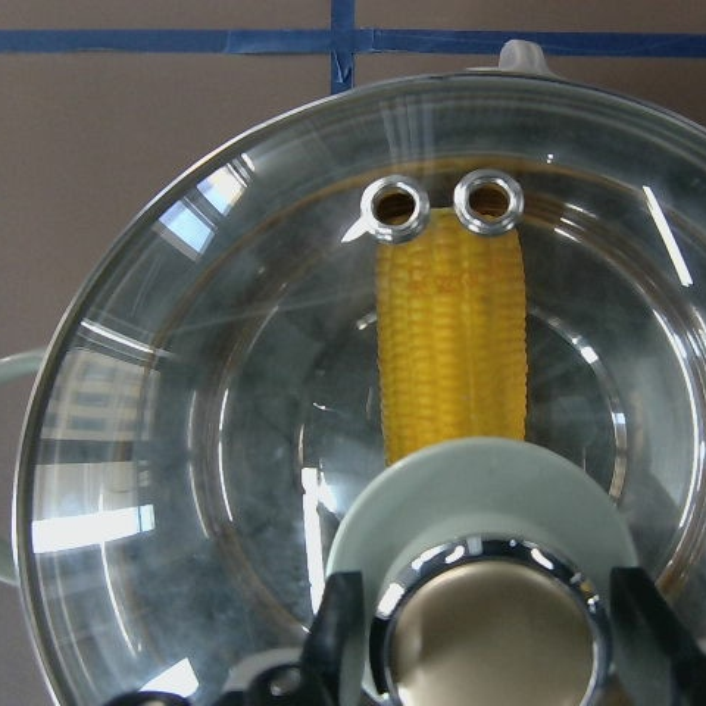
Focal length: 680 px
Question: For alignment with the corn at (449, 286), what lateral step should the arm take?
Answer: 0.8 cm to the left

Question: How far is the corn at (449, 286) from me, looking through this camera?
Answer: around 21.3 cm

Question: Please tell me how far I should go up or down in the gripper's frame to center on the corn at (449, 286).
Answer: 7.5 cm up

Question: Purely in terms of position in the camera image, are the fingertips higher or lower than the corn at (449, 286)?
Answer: lower

